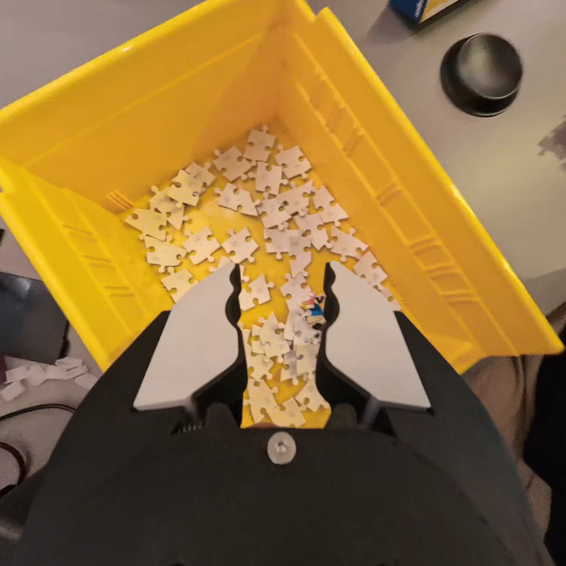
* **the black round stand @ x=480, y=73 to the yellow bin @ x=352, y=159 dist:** 7.9 inches
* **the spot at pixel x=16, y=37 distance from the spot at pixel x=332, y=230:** 14.0 inches
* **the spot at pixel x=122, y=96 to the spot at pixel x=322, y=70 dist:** 5.1 inches
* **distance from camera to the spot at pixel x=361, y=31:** 9.9 inches
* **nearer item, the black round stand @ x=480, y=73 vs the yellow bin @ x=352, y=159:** the yellow bin
